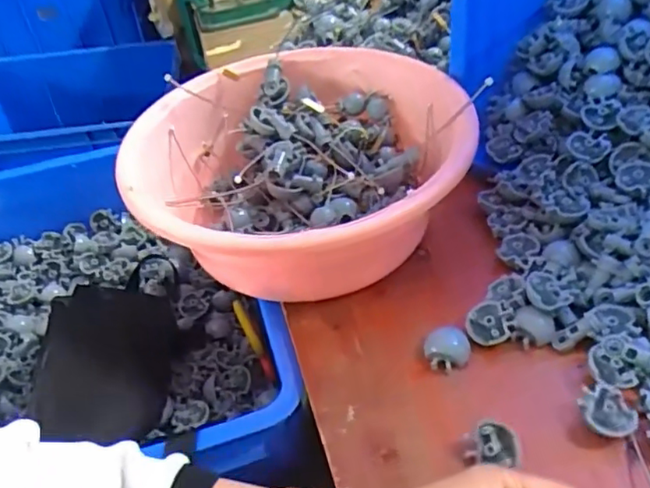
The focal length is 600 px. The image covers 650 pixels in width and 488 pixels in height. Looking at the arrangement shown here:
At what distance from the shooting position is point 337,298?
559mm

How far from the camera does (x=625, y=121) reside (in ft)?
1.965

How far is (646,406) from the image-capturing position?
17.04 inches

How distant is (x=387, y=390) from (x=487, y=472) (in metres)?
0.155

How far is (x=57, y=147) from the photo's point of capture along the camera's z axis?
4.915 feet

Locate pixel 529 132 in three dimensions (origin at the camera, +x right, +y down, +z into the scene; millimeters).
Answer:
(218, -118, 643)

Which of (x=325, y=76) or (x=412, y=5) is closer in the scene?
(x=325, y=76)

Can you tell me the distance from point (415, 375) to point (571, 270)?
16.4 centimetres

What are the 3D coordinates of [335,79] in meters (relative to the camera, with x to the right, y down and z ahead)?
(0.013, -0.204, 0.746)

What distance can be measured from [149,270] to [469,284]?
47.6 cm

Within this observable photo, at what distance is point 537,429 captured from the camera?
449 millimetres

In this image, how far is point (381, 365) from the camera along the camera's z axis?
497mm

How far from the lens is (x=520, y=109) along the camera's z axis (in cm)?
67.5

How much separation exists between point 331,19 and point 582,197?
59.0 centimetres

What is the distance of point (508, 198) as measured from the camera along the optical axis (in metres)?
0.611

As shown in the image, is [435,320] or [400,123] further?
[400,123]

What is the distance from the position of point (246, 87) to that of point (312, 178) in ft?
0.659

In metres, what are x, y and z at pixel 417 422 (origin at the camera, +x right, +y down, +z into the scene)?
(0.071, 0.136, 0.461)

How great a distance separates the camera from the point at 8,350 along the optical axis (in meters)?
0.757

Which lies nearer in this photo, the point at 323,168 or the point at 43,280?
the point at 323,168

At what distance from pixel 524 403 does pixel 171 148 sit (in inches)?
17.51

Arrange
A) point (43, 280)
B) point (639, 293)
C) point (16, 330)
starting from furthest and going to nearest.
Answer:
1. point (43, 280)
2. point (16, 330)
3. point (639, 293)

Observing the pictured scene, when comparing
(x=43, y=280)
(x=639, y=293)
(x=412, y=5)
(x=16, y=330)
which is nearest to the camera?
(x=639, y=293)
